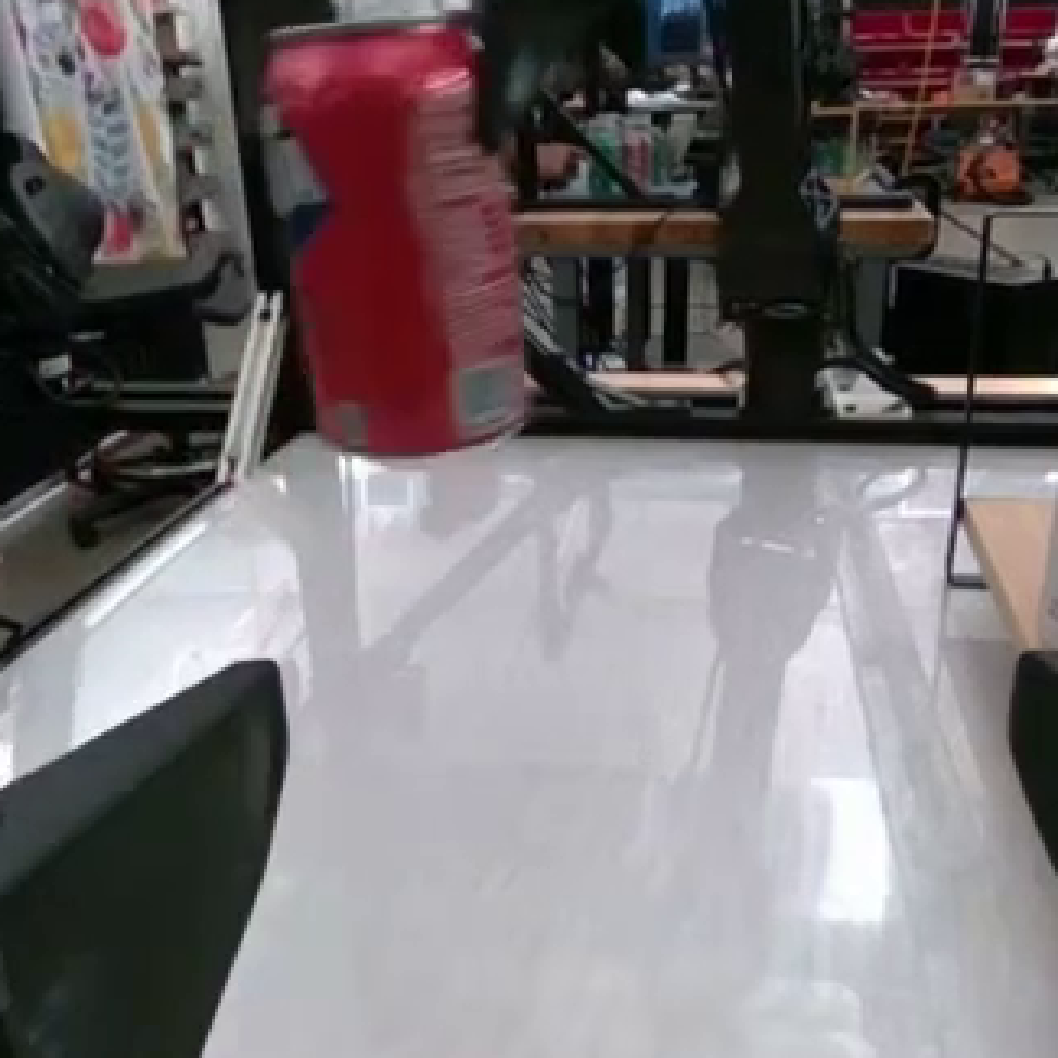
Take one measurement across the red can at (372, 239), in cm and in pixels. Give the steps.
True span ≈ 5.8 cm
Endpoints: (294, 255), (508, 212)
Span in the image = √((508 − 294)² + (255 − 212)²) = 218 px
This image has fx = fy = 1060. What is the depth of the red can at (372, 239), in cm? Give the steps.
Depth = focal length × true span ÷ span in the image = 1060 × 5.8 ÷ 218 = 28.2 cm
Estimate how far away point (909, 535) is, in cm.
59.2
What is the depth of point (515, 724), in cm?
43.1
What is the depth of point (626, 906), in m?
0.332
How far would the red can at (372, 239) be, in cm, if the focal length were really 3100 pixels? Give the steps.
Depth = focal length × true span ÷ span in the image = 3100 × 5.8 ÷ 218 = 82.5 cm
